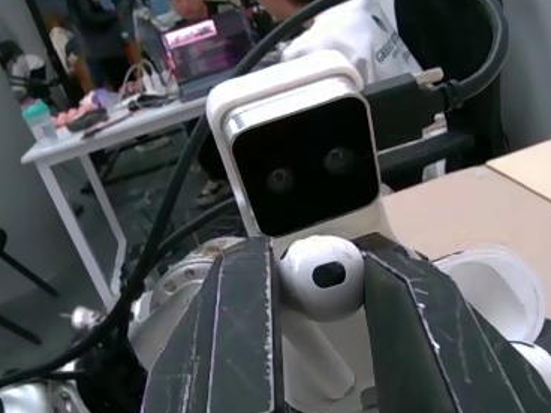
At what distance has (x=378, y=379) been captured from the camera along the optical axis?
0.09 metres

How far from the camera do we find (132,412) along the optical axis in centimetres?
27.8

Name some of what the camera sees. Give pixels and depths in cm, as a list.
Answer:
- earbud (321, 274): 9.5 cm

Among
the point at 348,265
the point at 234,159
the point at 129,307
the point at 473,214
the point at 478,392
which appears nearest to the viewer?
the point at 478,392

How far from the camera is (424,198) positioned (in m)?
0.72

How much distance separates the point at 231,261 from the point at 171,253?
0.590 ft

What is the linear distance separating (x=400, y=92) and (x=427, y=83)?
1.1 centimetres

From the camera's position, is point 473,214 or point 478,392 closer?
point 478,392

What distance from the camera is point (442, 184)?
0.74 metres

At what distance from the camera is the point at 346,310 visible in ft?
0.32

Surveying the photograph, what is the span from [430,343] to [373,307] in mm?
25

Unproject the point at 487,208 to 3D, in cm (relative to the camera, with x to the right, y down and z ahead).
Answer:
(23.3, 0.3, 65.0)

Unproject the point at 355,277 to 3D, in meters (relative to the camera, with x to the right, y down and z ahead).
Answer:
(0.013, 0.012, 0.096)

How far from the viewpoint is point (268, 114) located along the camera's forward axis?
0.15m

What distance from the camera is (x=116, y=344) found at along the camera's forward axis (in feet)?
0.88

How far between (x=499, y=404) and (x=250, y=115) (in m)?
0.11

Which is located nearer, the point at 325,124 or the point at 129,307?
the point at 325,124

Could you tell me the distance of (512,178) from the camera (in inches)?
27.70
